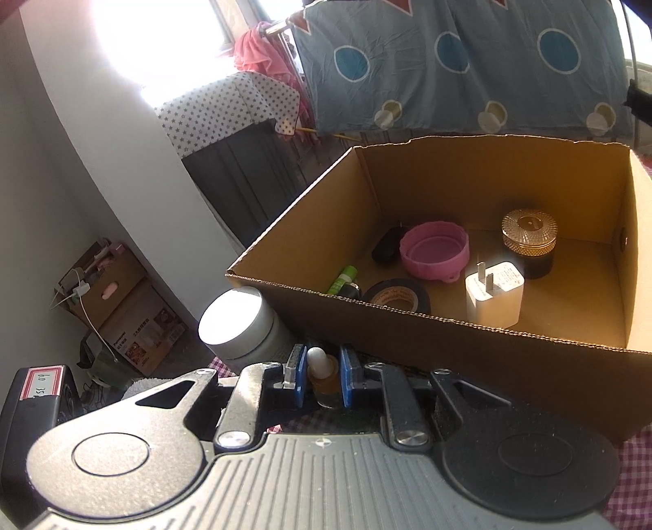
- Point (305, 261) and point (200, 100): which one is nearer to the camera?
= point (305, 261)
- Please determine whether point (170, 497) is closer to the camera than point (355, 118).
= yes
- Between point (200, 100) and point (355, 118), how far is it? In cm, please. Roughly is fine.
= 90
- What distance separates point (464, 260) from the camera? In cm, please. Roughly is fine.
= 26
